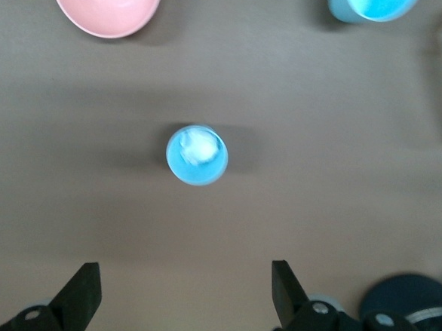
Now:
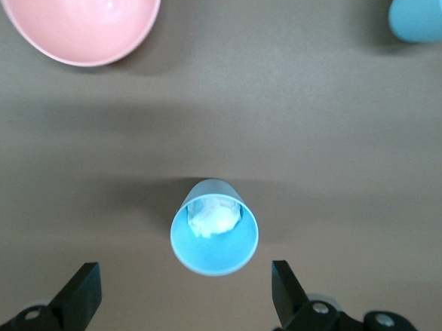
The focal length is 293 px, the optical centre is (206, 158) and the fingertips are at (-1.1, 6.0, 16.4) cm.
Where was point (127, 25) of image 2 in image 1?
[138, 8]
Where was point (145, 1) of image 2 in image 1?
out of view
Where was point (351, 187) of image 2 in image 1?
[303, 132]
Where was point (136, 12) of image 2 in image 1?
out of view
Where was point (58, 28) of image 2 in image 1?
[88, 9]
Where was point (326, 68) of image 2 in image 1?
[284, 41]
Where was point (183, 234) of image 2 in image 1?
[177, 160]
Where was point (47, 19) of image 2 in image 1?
[80, 3]
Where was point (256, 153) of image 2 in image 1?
[230, 105]
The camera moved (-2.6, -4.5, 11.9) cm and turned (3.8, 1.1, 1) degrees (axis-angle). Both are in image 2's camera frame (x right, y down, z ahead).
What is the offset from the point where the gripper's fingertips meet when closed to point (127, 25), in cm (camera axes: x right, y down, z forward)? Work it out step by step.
In image 1: (138, 8)
Lens distortion: small
Without the rotation = (138, 8) rotated by (-3.8, -1.1, -1) degrees = (132, 32)
Parallax in y = 32 - 25 = 7 px, too small to triangulate
Depth by eye ~ 28.0 cm
Right of the camera ~ -7.6 cm
Down from the camera ~ -12.9 cm
From the fingertips = (right, down, depth) - fingertips = (-7.6, -12.9, 28.0) - (-1.1, 6.0, 16.4) = (-6.5, -18.9, 11.6) cm
Is that point where the fingertips would close? no
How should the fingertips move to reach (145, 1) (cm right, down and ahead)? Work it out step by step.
In image 1: out of view, so can't triangulate
Depth by eye ~ 26.7 cm
Right of the camera ~ -5.6 cm
Down from the camera ~ -14.5 cm
From the fingertips = (right, down, depth) - fingertips = (-5.6, -14.5, 26.7) - (-1.1, 6.0, 16.4) = (-4.5, -20.5, 10.3) cm
Is that point where the fingertips would close? no
